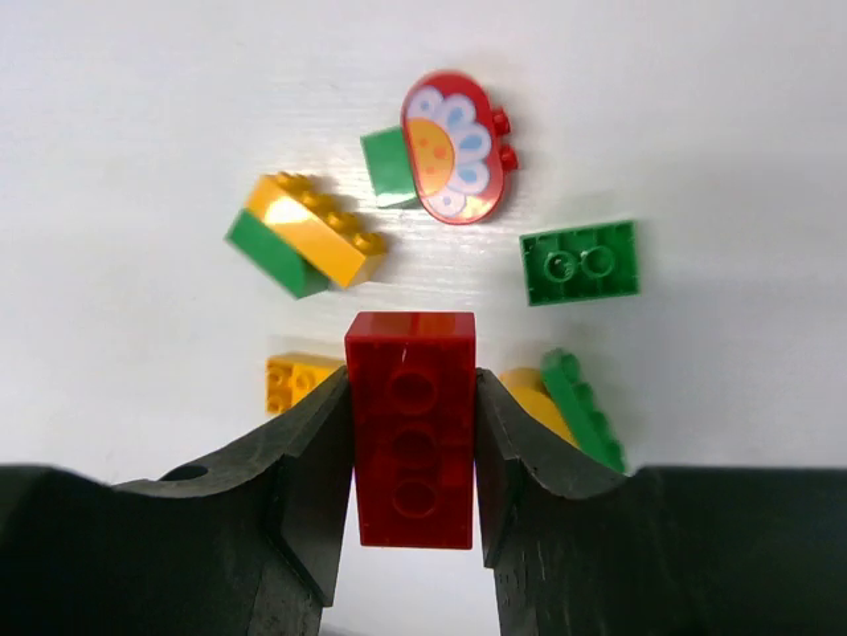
Query: I'd like the real length of the small green brick at pixel (257, 241), please. Tell me briefly.
Result: 5.0 centimetres or so.
